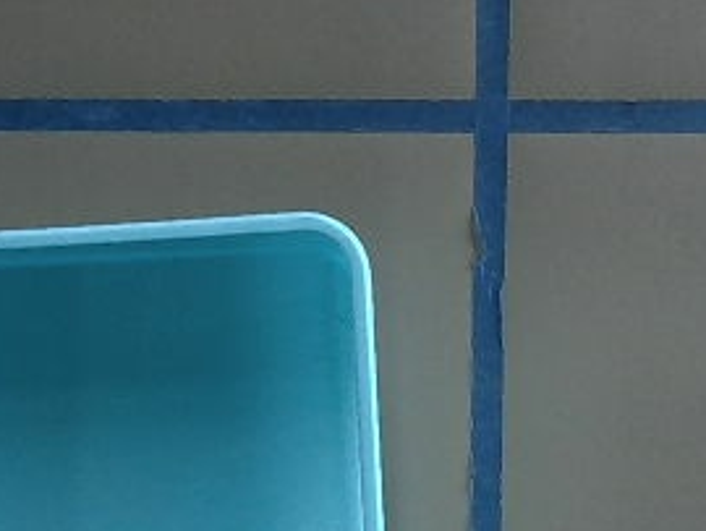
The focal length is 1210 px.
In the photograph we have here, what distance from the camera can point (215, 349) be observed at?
0.383m

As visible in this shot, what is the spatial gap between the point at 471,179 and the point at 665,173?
0.061m

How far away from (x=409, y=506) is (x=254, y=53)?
15.2 centimetres

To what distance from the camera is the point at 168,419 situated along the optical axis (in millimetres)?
385

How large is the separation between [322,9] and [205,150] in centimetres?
5.8

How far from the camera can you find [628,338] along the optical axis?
379 mm

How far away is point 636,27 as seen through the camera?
37.5 cm

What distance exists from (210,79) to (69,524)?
0.485ft

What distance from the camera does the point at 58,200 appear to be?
38.7cm

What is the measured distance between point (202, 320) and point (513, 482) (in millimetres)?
112

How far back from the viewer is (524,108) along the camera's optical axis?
14.89 inches

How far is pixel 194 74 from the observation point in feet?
1.257

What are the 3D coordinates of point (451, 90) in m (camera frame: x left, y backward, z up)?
(-0.031, -0.379, 0.055)

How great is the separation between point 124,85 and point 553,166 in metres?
0.137

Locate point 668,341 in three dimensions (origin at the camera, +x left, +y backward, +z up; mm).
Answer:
(-100, -379, -24)

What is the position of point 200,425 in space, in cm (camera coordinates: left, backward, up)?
(4.8, -38.4, -5.1)

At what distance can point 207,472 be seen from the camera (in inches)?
15.15

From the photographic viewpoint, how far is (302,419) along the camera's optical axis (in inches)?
15.07
